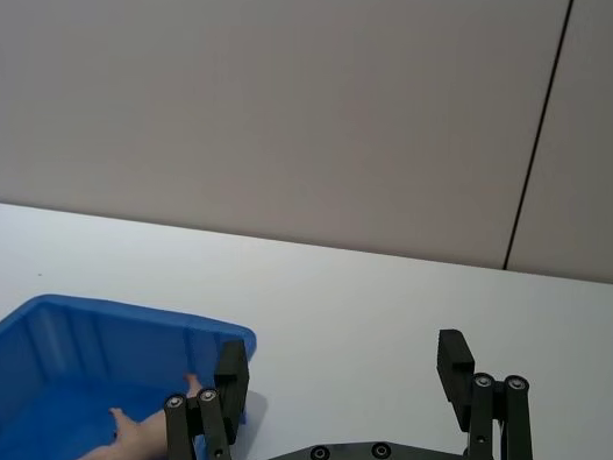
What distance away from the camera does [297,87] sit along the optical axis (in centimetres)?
49.1

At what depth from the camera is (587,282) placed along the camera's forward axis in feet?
1.633

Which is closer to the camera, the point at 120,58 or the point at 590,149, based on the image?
the point at 590,149

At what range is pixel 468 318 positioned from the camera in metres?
0.448

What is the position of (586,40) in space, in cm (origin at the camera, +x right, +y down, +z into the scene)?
(25.7, -17.4, 40.3)

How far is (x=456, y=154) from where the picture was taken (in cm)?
48.0

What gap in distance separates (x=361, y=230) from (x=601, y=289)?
276 millimetres

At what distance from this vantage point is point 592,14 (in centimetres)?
39.3

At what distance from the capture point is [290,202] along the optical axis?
0.554 metres

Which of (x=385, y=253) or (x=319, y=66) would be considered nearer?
(x=319, y=66)

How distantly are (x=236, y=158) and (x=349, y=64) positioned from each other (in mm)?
172

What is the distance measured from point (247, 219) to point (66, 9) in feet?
1.002

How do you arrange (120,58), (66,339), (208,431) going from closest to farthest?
(208,431) → (66,339) → (120,58)

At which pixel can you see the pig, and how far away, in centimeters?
(123, 447), 28.5 centimeters

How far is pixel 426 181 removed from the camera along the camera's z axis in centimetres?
50.1

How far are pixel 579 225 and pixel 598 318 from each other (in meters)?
0.100

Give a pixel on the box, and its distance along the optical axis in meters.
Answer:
(99, 319), 0.342 meters

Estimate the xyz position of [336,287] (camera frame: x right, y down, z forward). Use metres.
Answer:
(0.033, 0.061, 0.492)

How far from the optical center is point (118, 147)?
579 millimetres
